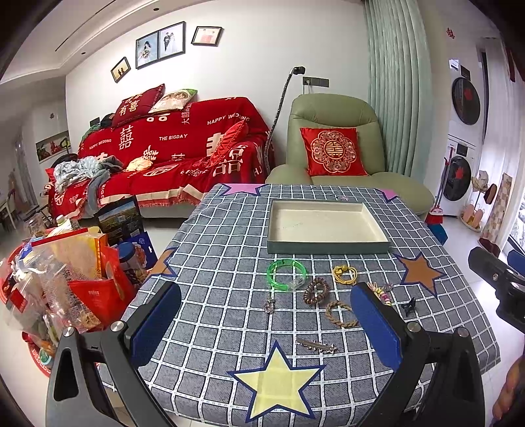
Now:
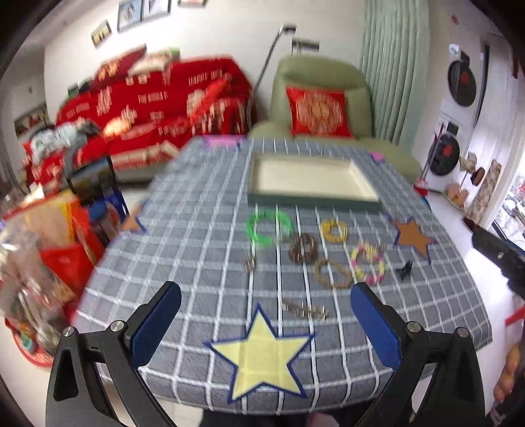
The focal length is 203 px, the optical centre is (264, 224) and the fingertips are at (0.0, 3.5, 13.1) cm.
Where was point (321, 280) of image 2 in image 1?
[331, 319]
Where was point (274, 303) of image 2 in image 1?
[290, 340]
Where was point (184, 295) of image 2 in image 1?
[211, 332]
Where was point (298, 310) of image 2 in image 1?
[310, 345]
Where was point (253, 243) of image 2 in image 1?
[272, 287]
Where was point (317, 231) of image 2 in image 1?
[329, 274]
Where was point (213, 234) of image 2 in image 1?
[236, 277]
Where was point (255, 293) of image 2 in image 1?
[273, 331]
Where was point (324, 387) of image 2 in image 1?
[330, 410]
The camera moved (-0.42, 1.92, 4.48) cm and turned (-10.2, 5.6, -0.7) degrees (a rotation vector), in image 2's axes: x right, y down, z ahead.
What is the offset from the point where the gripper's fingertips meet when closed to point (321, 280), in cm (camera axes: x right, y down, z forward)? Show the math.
Match in image 1: (331, 319)
Lens distortion: too large to triangulate
Depth by eye ≈ 28.0 cm
Right of the camera ≈ 8.2 cm
Down from the camera ≈ 8.1 cm
From the fingertips = (right, down, depth) − fingertips = (8.2, 8.1, 28.0) − (0.0, 3.5, 13.1) = (8.2, 4.6, 14.9) cm
Between the fingers? no
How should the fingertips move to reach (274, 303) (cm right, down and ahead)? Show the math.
Match in image 1: (290, 340)
Lens distortion: too large to triangulate
Depth by eye ≈ 25.1 cm
Right of the camera ≈ 1.3 cm
Down from the camera ≈ 10.3 cm
From the fingertips = (right, down, depth) − fingertips = (1.3, 10.3, 25.1) − (0.0, 3.5, 13.1) = (1.3, 6.8, 12.0) cm
Between the fingers? no
